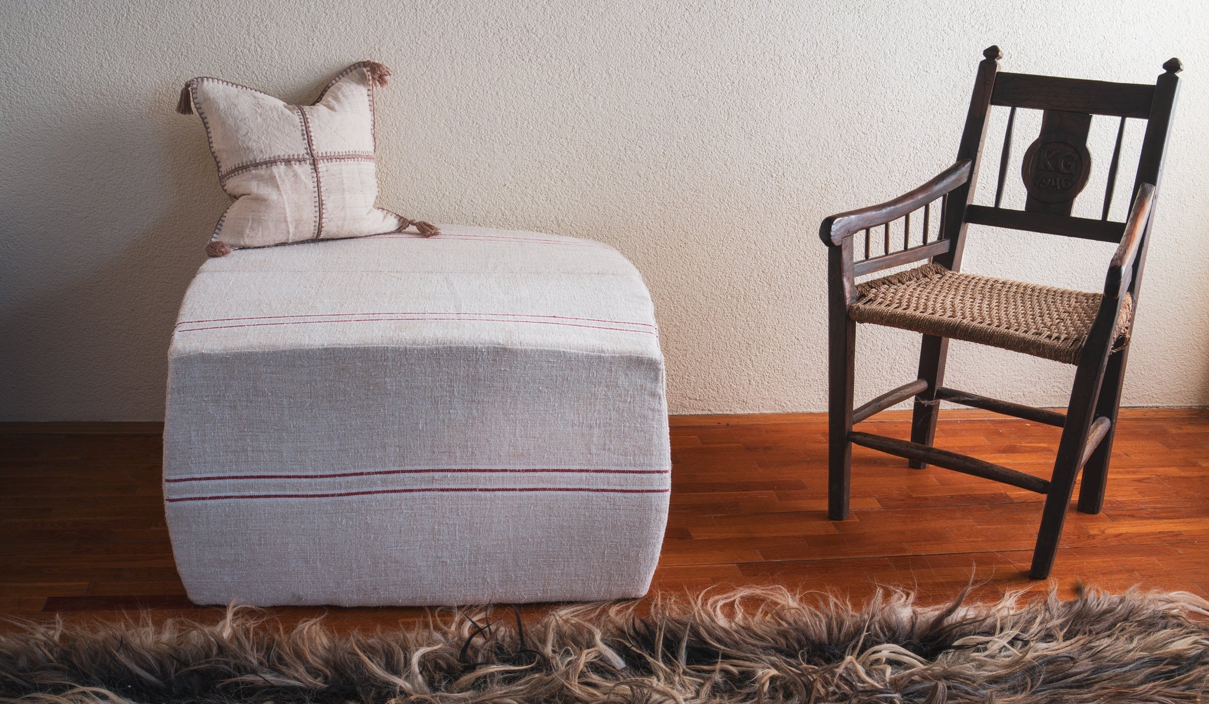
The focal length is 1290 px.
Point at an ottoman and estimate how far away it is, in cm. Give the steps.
Location: (417, 424)
Opposite edges: (167, 432), (664, 414)
Span in pixels = sqrt((664 - 167)**2 + (432 - 414)**2) = 497 px
Physical span ~ 91.8 cm
Distance = focal length * physical span / span in pixels = 1290 * 91.8 / 497 = 238.3 cm
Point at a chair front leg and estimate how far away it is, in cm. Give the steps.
Location: (839, 379)
Opposite edges: (837, 519), (842, 241)
Span in pixels = sqrt((842 - 837)**2 + (519 - 241)**2) = 278 px
Physical span ~ 59.1 cm
Distance = focal length * physical span / span in pixels = 1290 * 59.1 / 278 = 274.2 cm
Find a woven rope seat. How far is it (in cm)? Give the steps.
Location: (983, 310)
Opposite edges: (858, 295), (1126, 329)
Span in pixels = sqrt((1126 - 858)**2 + (329 - 295)**2) = 270 px
Physical span ~ 55.6 cm
Distance = focal length * physical span / span in pixels = 1290 * 55.6 / 270 = 265.6 cm
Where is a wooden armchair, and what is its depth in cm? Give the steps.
Location: (997, 296)
Opposite edges: (842, 518), (1081, 82)
Span in pixels = sqrt((1081 - 842)**2 + (518 - 82)**2) = 497 px
Physical span ~ 105.4 cm
Distance = focal length * physical span / span in pixels = 1290 * 105.4 / 497 = 273.6 cm
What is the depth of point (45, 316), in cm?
310.7
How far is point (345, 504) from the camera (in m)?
2.372
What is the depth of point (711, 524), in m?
2.837
